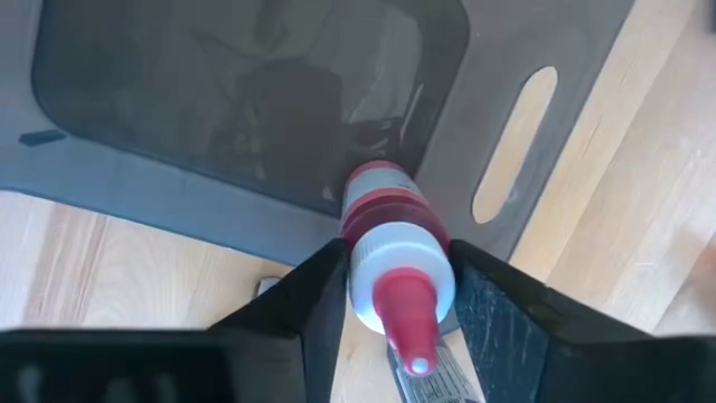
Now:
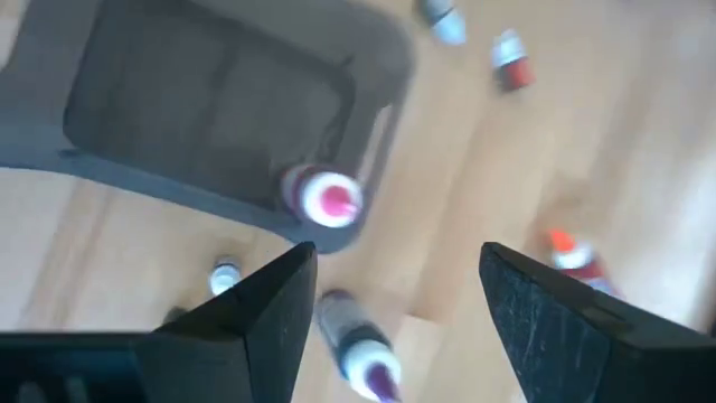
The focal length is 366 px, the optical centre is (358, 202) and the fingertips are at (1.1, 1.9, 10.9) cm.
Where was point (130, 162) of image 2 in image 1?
[128, 143]
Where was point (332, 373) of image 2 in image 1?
out of view
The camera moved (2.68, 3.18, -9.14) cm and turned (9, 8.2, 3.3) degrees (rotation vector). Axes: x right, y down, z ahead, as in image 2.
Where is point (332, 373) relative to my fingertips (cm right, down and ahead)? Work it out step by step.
Match in image 1: out of view, so can't triangulate
Depth by eye ≈ 28.8 cm
Right of the camera ≈ -2.0 cm
Down from the camera ≈ 13.6 cm
Offset = (right, down, depth) − fingertips = (-2.0, 13.6, 28.8) − (1.1, 1.9, 10.9) = (-3.1, 11.7, 17.9) cm
Between the fingers? no
